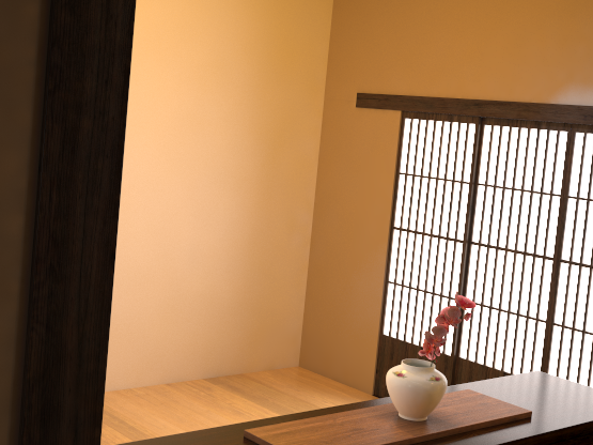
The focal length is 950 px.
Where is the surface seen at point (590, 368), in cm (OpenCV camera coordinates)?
(168, 83, 547)

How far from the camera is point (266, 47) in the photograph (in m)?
6.66

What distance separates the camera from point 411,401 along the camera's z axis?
288cm

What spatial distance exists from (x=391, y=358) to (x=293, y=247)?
3.73 ft

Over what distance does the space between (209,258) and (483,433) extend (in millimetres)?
3884

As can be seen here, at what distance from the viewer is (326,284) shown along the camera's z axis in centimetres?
707

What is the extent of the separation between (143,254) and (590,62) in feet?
9.95

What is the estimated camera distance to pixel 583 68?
543cm

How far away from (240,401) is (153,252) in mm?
1136

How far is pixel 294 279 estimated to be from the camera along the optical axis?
715cm

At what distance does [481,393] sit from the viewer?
338cm

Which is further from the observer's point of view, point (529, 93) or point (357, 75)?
point (357, 75)

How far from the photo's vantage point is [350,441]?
8.79 feet

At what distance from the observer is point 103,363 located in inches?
79.7

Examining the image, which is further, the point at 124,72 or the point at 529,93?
the point at 529,93

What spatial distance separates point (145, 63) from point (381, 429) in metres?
3.82

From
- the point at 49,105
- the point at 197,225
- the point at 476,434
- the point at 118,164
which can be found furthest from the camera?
the point at 197,225

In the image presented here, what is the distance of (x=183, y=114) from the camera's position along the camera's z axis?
6.29 meters

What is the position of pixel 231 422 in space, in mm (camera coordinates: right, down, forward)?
(-399, 1218, 5841)

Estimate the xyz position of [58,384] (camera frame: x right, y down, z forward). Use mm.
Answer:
(-490, 333, 1961)

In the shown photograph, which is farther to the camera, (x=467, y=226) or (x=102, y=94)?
(x=467, y=226)

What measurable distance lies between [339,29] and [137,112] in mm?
1769

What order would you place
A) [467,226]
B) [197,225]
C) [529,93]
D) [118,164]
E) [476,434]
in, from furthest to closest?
[197,225], [467,226], [529,93], [476,434], [118,164]
